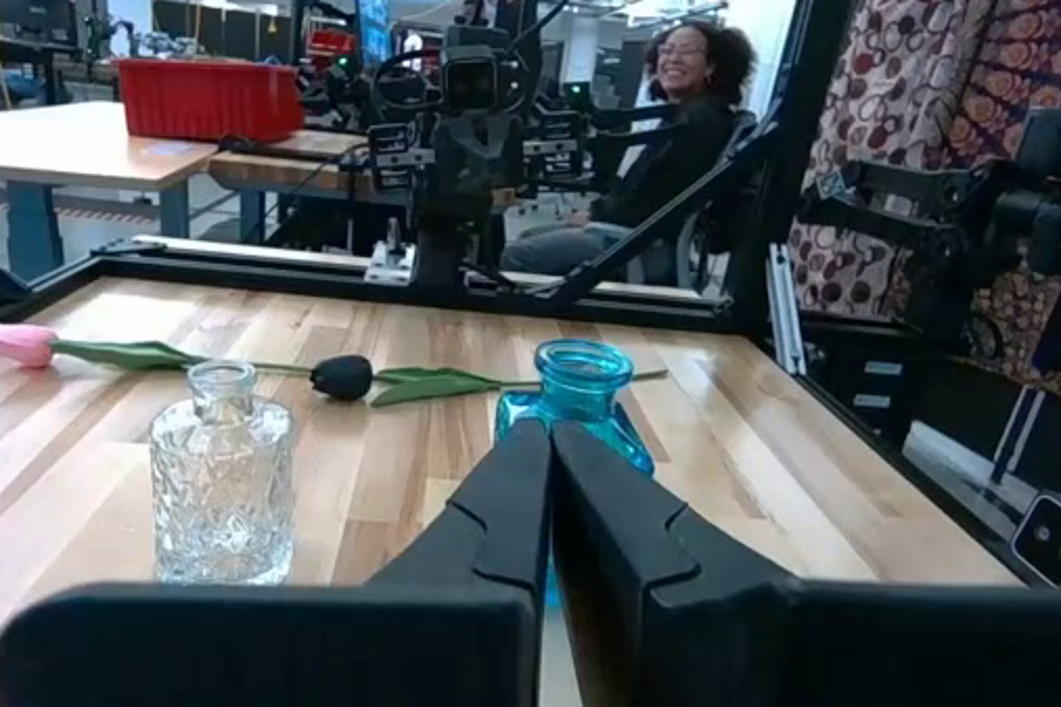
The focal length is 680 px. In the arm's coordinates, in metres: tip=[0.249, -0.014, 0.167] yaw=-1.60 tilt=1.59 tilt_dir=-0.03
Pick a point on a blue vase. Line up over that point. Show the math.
Blue vase: pixel (582, 365)
Spot straight below the gripper: below the picture
Error right in the picture ~ 0.037 m
Error up in the picture ~ 0.188 m
Picture right, in the arm's axes = (cos(yaw), sin(yaw)) = (cos(-1.60), sin(-1.60)) = (-0.029, -1.000)
Picture up, in the arm's axes = (-sin(yaw), cos(yaw)) = (1.000, -0.029)
Move = error right * picture right + error up * picture up = 0.037 * (-0.029, -1.000) + 0.188 * (1.000, -0.029) = (0.187, -0.042) m
Goal = tip + move = (0.249, -0.014) + (0.187, -0.042) = (0.436, -0.056) m
Distance to move = sqrt(0.187**2 + (-0.042)**2) = 0.192 m
Lined up before moving (within 0.02 m)? 0.192 >= 0.02, so no
